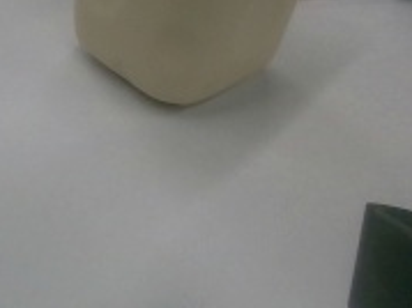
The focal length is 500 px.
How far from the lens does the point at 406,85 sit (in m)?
0.286

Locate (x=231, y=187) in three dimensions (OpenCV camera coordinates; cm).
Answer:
(0.9, 1.3, 20.4)

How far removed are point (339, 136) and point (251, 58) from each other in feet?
0.173

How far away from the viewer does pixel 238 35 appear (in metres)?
0.214

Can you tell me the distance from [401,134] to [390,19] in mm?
115

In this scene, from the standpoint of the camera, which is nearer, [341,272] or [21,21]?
[341,272]

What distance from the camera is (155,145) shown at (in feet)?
0.694

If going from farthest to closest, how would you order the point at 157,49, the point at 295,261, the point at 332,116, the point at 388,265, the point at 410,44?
the point at 410,44, the point at 332,116, the point at 157,49, the point at 295,261, the point at 388,265

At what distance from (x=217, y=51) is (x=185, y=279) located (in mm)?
94

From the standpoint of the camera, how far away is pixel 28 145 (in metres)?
0.195

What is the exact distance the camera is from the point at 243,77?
9.68 inches

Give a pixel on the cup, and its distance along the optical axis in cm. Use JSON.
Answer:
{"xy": [189, 1], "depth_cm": 18.9}

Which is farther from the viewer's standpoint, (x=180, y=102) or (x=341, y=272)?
(x=180, y=102)

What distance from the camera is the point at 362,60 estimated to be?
0.297 meters

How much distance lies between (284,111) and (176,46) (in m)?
0.070

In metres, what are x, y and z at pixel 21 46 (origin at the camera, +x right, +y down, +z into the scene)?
(-0.092, -0.054, 0.243)

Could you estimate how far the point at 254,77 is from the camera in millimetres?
265

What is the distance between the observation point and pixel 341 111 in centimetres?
25.8
